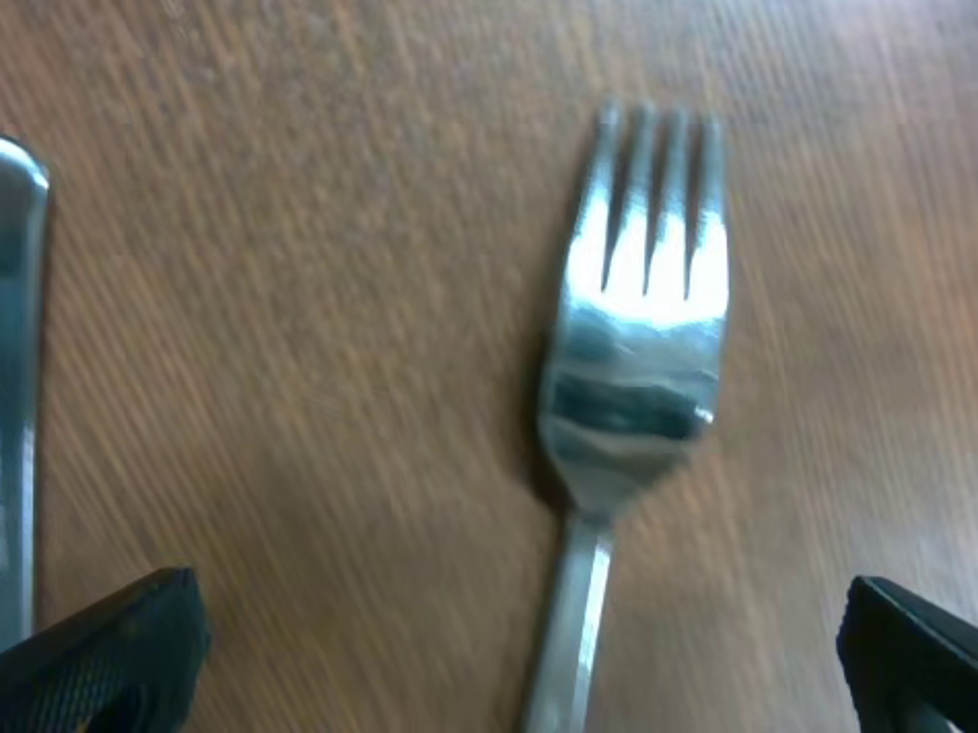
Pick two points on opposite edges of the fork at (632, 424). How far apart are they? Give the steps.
Real span ≈ 2.7 cm
Opposite edges: (539, 413), (701, 433)
Span in pixels = √((701 − 539)² + (433 − 413)²) = 163 px
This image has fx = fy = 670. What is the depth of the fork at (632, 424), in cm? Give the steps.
Depth = focal length × real span ÷ span in pixels = 670 × 2.7 ÷ 163 = 11.1 cm
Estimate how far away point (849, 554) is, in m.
0.133
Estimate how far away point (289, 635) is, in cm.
13.5
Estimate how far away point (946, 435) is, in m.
0.127
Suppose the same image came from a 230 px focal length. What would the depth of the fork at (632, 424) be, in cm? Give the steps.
Depth = focal length × real span ÷ span in pixels = 230 × 2.7 ÷ 163 = 3.8 cm
